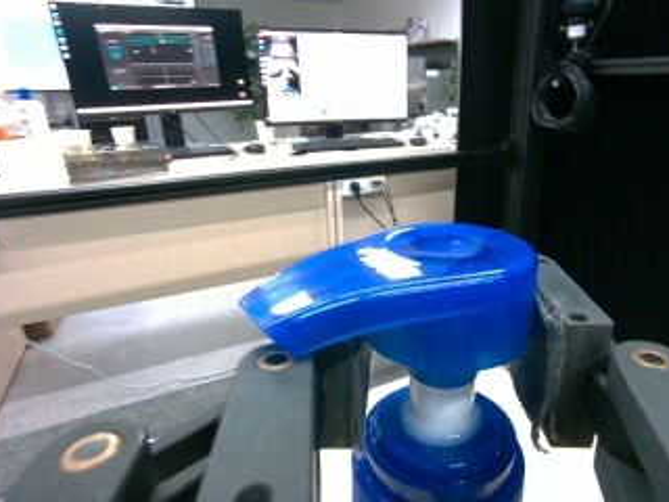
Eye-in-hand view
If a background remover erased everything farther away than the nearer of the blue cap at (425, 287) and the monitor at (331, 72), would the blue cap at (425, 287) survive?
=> yes
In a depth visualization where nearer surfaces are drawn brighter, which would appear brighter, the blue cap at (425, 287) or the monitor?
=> the blue cap
